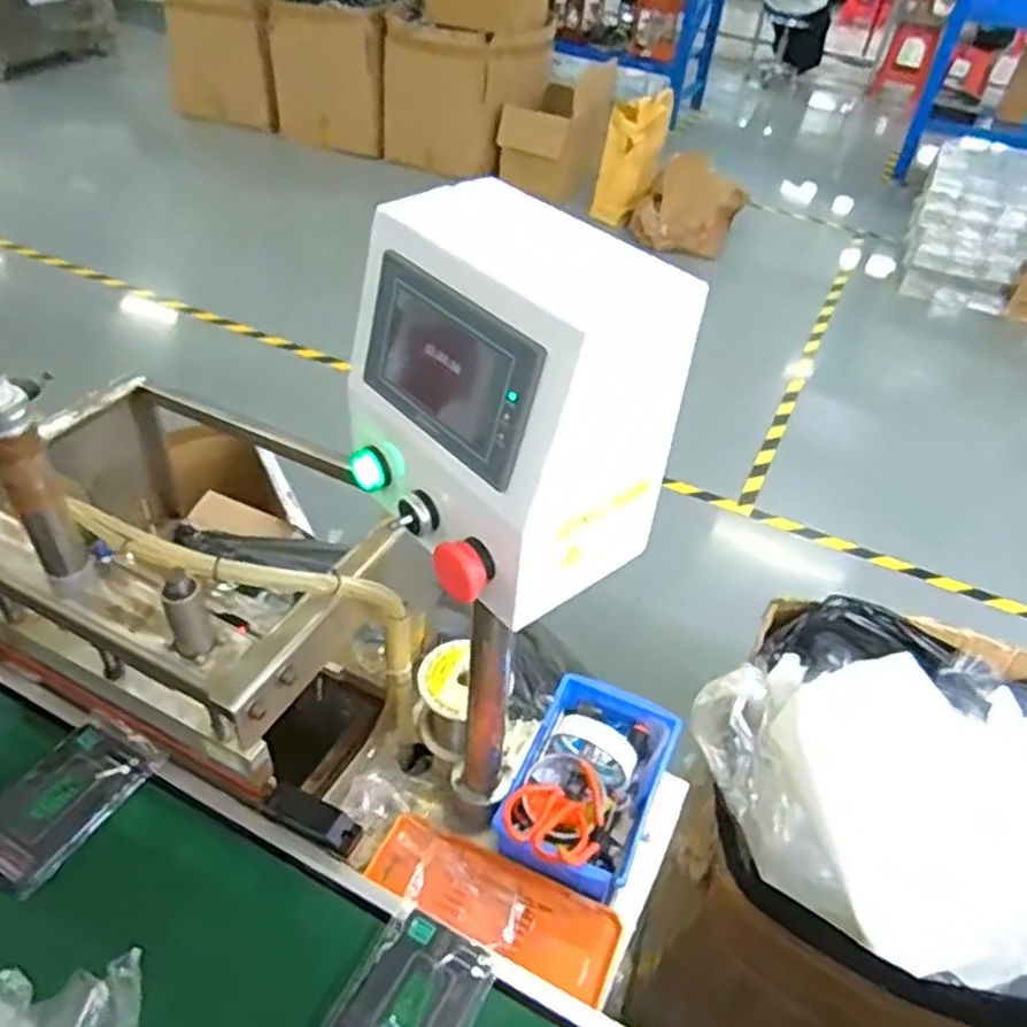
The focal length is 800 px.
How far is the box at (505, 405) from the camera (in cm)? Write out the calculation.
Endpoints: (513, 187), (513, 631)
True size ≈ 28.0 cm
Apparent size = 631 − 187 = 444 px
Depth = focal length × true size ÷ apparent size = 800 × 28.0 ÷ 444 = 50.5 cm
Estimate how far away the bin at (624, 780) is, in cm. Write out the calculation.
Endpoints: (636, 695), (545, 876)
True size ≈ 20.6 cm
Apparent size = √((636 − 545)² + (876 − 695)²) = 203 px
Depth = focal length × true size ÷ apparent size = 800 × 20.6 ÷ 203 = 81.2 cm
